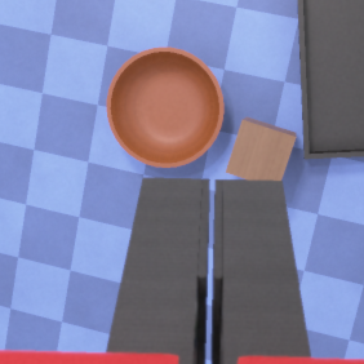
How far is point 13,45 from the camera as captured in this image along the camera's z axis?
1.396ft

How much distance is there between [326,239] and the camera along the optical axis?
405 mm

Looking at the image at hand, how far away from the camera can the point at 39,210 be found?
1.455ft

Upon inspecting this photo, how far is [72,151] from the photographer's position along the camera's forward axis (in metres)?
0.430

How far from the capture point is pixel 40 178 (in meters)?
0.439

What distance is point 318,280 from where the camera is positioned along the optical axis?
41.1 cm

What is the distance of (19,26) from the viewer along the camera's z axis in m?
0.422

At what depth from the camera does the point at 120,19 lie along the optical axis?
40.7 centimetres
